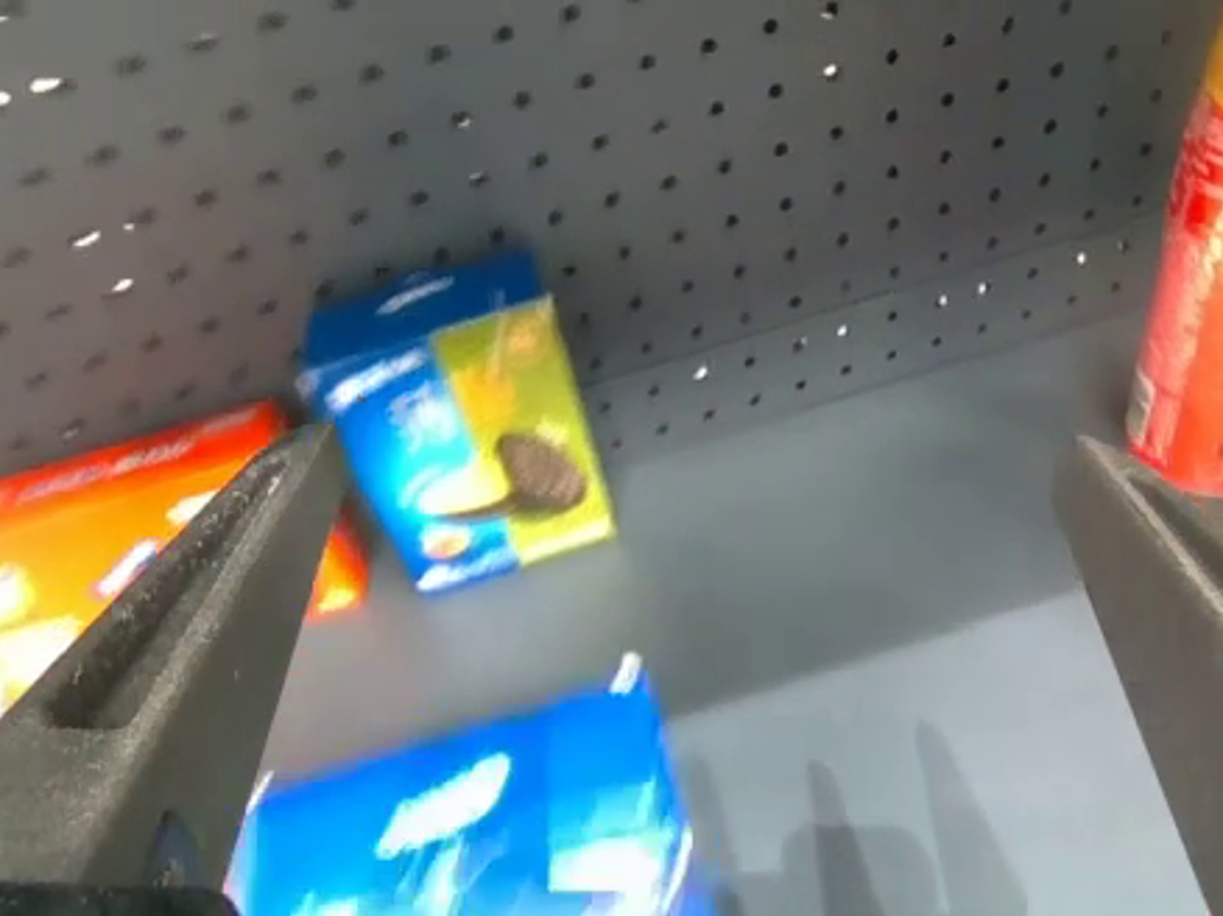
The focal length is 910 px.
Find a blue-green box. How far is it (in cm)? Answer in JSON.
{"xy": [464, 420], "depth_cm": 37.5}
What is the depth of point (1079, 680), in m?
0.35
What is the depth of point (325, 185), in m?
0.35
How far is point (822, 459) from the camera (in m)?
0.46
